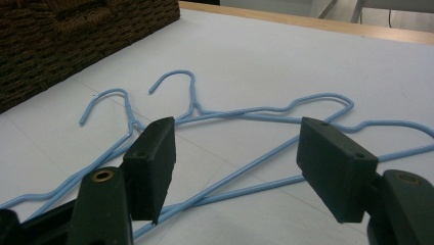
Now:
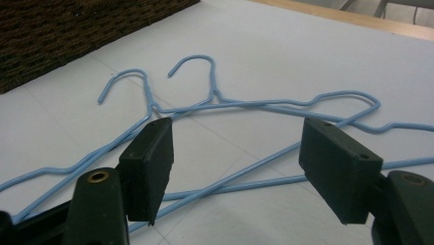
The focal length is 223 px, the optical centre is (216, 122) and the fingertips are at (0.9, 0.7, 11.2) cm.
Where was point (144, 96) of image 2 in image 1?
[125, 114]
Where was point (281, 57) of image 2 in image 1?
[259, 66]
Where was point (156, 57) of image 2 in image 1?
[137, 75]
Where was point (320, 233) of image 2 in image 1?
[303, 236]
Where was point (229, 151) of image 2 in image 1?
[210, 162]
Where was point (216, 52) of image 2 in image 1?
[195, 66]
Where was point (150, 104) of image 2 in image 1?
[131, 121]
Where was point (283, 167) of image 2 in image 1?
[263, 174]
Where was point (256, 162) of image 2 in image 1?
[238, 170]
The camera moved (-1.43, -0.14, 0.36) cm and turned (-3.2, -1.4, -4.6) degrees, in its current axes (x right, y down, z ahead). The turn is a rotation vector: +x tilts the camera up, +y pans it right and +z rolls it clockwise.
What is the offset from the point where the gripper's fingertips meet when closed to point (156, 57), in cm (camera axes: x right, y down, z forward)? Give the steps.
Same point in image 1: (137, 75)
Lens distortion: small
Without the rotation = (137, 75) rotated by (3.2, 1.4, 4.6) degrees = (147, 56)
Parallax in x = 147 − 156 = -9 px, too small to triangulate
Depth by eye ≈ 31.1 cm
Right of the camera = (x − centre x) × depth / focal length = (156 − 216) × 31.1 / 223 = -8.4 cm
Down from the camera = (y − centre y) × depth / focal length = (57 − 122) × 31.1 / 223 = -9.1 cm
From the fingertips = (right, down, depth) − fingertips = (-8.4, -9.1, 31.1) − (0.9, 0.7, 11.2) = (-9.3, -9.8, 19.9) cm
Between the fingers? no
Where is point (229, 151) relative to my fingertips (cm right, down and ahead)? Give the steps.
Same point in image 1: (210, 162)
Lens distortion: small
Without the rotation = (210, 162) rotated by (3.2, 1.4, 4.6) degrees = (213, 149)
Parallax in x = 213 − 229 = -16 px
Pixels from centre = 213 − 216 = -3 px
Depth = (focal length × move right − pixels from centre × move ahead) / parallax = (223 × (-1.43) − (-3) × 0.36) / (-16) = (-318.89 − (-1.08)) / (-16) = -317.81 / (-16) = 19.9 cm
Right of the camera = (x − centre x) × depth / focal length = (229 − 216) × 19.9 / 223 = 1.2 cm
Down from the camera = (y − centre y) × depth / focal length = (151 − 122) × 19.9 / 223 = 2.6 cm
From the fingertips = (right, down, depth) − fingertips = (1.2, 2.6, 19.9) − (0.9, 0.7, 11.2) = (0.3, 1.9, 8.7) cm
Between the fingers? no
